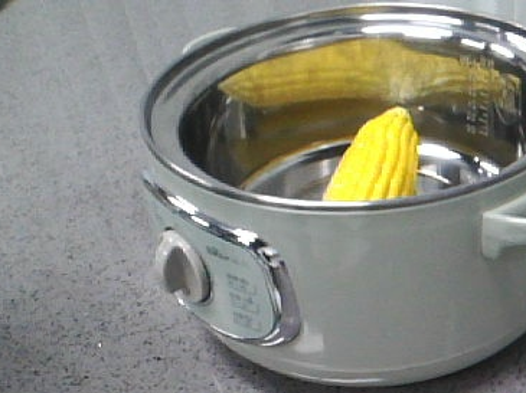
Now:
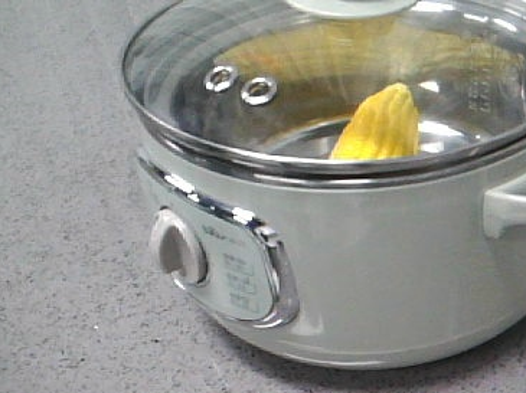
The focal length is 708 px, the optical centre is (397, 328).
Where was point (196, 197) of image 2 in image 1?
[200, 219]
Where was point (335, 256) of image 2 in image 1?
[336, 276]
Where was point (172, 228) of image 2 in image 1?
[176, 248]
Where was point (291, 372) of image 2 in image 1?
[292, 389]
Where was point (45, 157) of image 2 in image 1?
[50, 178]
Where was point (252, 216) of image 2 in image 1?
[255, 237]
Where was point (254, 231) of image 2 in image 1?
[257, 251]
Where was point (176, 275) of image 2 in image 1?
[180, 294]
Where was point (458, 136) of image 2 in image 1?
[457, 158]
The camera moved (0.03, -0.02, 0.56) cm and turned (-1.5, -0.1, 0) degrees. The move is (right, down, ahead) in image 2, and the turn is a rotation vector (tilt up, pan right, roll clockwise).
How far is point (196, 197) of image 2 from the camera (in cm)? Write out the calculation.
Same point in image 1: (200, 219)
Lens distortion: small
Corrected for the turn = (200, 219) rotated by (1.5, 0.1, 0) degrees = (200, 200)
Shift in x = 200 - 196 = 4 px, too small to triangulate
Depth ≈ 32.7 cm
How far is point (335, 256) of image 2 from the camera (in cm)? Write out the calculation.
Same point in image 1: (336, 276)
Lens distortion: small
Corrected for the turn = (336, 276) rotated by (1.5, 0.1, 0) degrees = (337, 257)
Shift in x = 337 - 335 = 2 px, too small to triangulate
Depth ≈ 32.0 cm
